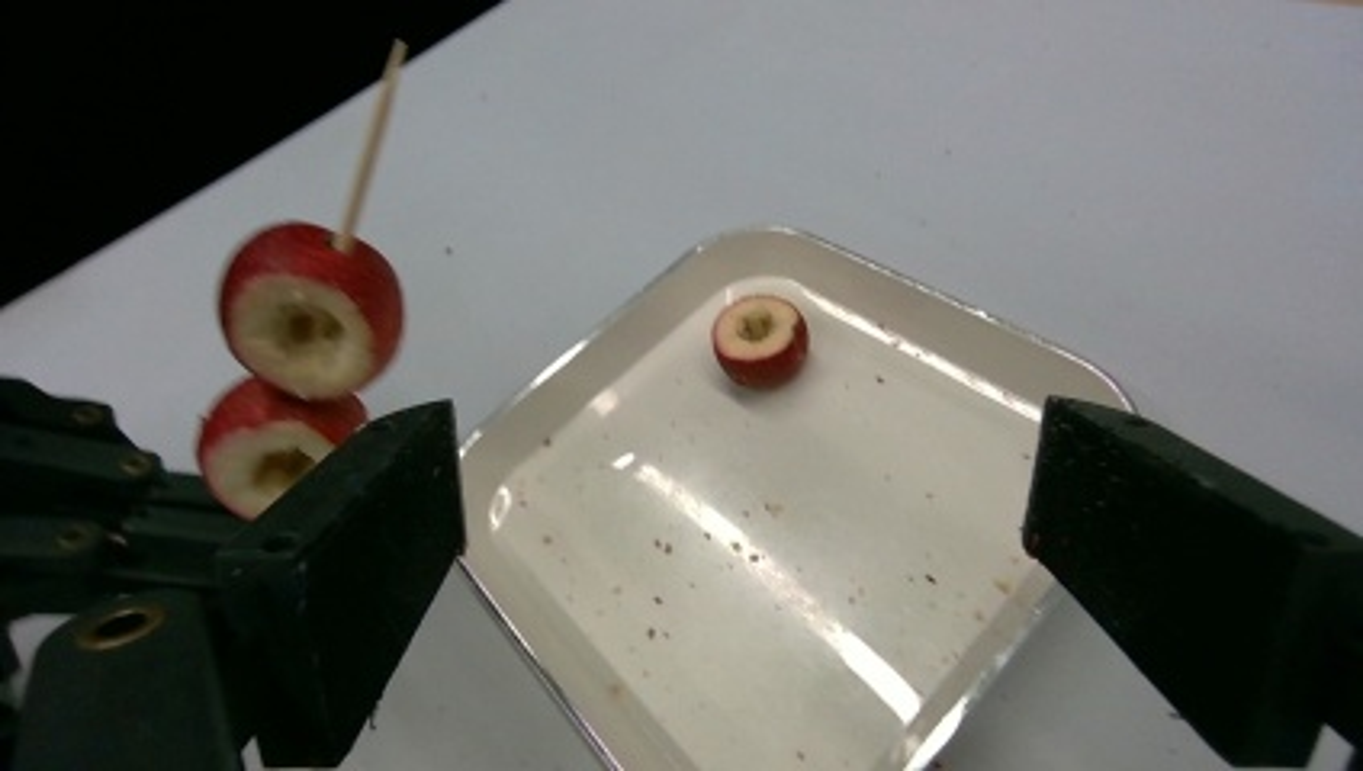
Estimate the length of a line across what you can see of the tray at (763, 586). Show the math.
Real span ~ 15.6 cm
Edge pixels: (503, 408), (1020, 639)
Apparent span = sqrt((1020 - 503)**2 + (639 - 408)**2) = 566 px
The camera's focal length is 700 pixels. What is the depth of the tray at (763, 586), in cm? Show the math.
Depth = focal length * real span / apparent span = 700 * 15.6 / 566 = 19.3 cm
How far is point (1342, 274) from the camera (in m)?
0.196
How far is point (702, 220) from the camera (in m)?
0.285
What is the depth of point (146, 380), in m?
0.317
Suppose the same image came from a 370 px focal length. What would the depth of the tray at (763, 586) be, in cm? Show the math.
Depth = focal length * real span / apparent span = 370 * 15.6 / 566 = 10.2 cm
